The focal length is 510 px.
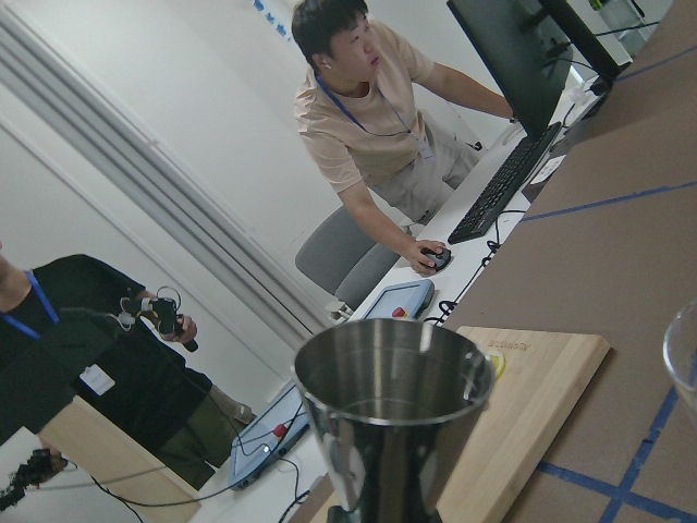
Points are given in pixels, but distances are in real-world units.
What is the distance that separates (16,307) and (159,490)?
30.94 inches

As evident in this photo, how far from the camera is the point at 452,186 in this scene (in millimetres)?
1818

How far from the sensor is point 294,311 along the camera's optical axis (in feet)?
2.224

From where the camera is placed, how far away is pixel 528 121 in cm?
98.6

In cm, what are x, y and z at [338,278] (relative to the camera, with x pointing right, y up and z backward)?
(-5.0, -6.3, -231.4)

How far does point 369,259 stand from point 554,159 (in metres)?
1.308

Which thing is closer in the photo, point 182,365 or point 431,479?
point 431,479

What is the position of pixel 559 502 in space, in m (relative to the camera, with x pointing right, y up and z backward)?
(0.173, -0.196, -0.416)

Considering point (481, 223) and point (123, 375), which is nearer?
point (481, 223)

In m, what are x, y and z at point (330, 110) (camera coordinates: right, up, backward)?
(-0.052, 0.435, -1.432)

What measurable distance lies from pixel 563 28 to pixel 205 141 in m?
1.959

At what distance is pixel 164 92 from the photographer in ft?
8.423

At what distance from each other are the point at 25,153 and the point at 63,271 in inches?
40.45

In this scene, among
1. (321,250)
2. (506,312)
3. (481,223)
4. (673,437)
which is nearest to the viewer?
(673,437)

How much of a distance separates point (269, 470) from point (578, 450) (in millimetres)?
804

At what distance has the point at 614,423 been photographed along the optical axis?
43.5 cm

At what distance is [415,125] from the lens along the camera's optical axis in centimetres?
161.6

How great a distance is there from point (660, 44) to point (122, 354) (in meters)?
1.590

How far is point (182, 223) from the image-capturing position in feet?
2.081

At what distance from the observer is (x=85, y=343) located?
1.135 metres

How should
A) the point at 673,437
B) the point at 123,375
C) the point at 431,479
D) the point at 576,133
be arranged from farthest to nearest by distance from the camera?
the point at 123,375, the point at 576,133, the point at 673,437, the point at 431,479

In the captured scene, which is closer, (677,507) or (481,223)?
(677,507)

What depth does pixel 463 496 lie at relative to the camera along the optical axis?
473 mm
